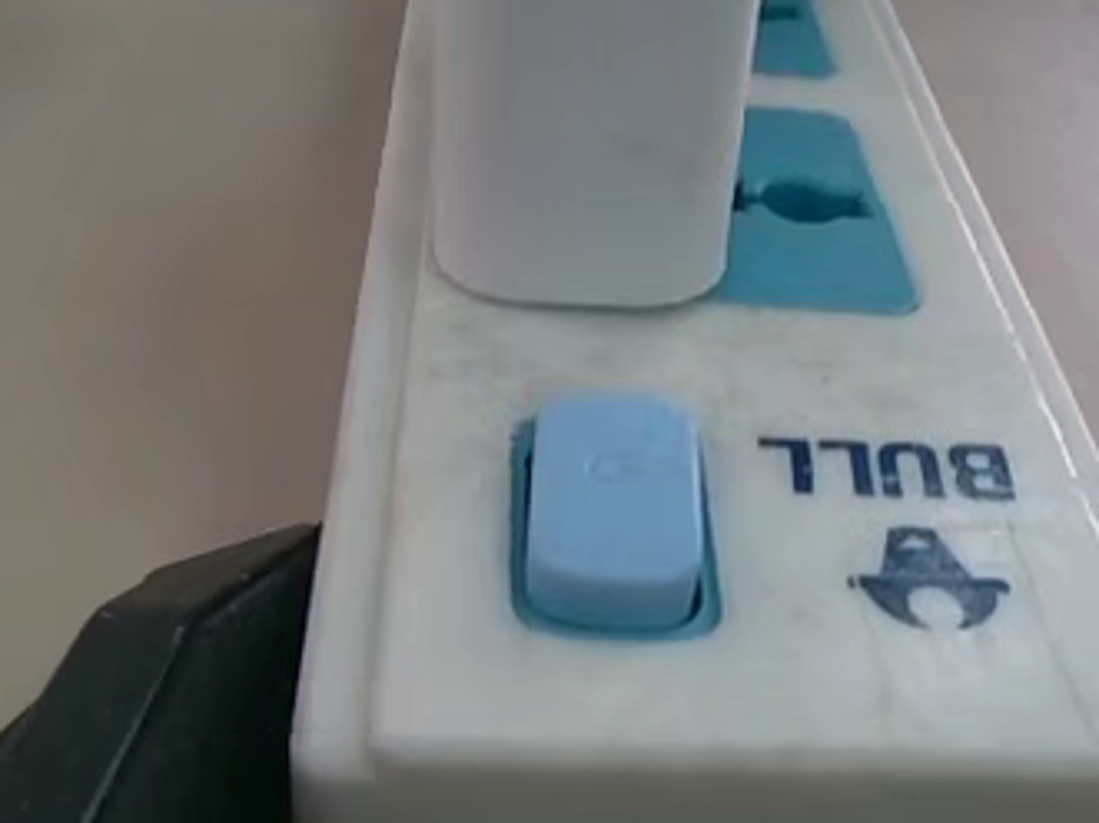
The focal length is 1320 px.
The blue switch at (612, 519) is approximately 1.1 centimeters in width.
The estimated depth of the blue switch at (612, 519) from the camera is 8.4 centimeters.
